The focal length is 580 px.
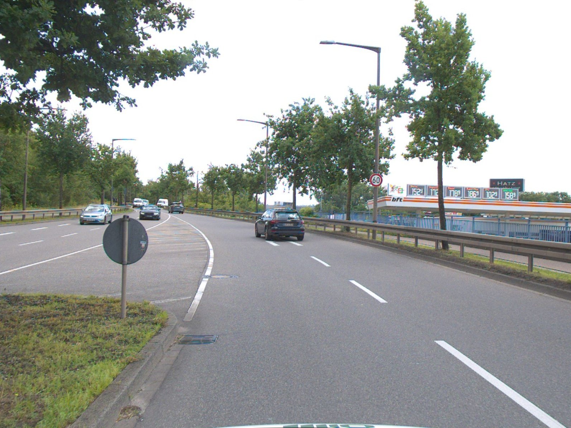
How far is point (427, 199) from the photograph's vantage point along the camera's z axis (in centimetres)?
5048

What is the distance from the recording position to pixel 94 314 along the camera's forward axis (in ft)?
26.5

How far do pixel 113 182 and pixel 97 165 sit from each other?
13.9 metres

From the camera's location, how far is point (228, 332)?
7722mm

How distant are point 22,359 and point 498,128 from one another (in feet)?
58.5

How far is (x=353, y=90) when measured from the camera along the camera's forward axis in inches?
1174

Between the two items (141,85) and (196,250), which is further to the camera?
(196,250)

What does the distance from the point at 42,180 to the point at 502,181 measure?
158 ft

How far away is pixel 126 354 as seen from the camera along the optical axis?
5.84 meters

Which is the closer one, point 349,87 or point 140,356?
point 140,356

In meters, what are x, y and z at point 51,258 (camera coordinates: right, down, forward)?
(-7.53, 1.35, 18.75)

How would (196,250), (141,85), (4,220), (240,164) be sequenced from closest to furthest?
1. (141,85)
2. (196,250)
3. (4,220)
4. (240,164)

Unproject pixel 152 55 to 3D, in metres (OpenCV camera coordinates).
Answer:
(-1.83, -2.08, 7.96)

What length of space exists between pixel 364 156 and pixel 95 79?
71.3ft

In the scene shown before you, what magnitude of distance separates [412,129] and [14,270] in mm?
12545

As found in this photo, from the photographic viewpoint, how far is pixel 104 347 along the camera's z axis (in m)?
6.14

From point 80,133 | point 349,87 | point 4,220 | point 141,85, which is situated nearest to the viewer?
point 141,85

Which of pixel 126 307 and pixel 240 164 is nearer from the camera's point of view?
pixel 126 307

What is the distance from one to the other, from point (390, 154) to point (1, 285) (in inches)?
880

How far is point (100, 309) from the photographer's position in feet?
27.8

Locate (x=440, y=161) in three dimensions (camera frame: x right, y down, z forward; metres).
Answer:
(4.98, -1.60, 18.33)

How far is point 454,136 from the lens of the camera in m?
17.8

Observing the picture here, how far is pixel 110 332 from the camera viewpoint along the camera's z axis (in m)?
6.74
